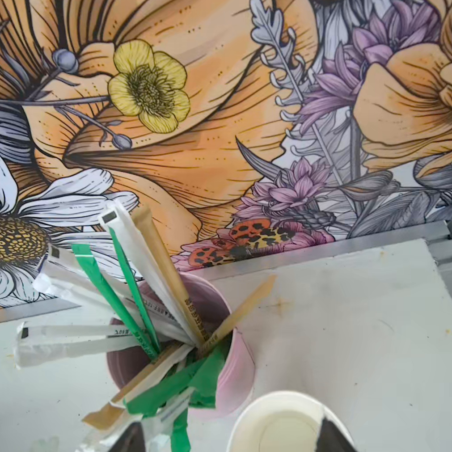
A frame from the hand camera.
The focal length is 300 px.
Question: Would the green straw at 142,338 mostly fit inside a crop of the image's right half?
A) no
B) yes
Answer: A

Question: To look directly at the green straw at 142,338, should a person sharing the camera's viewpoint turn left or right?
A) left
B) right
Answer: A

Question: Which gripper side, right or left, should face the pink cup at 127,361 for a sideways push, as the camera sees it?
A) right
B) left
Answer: B

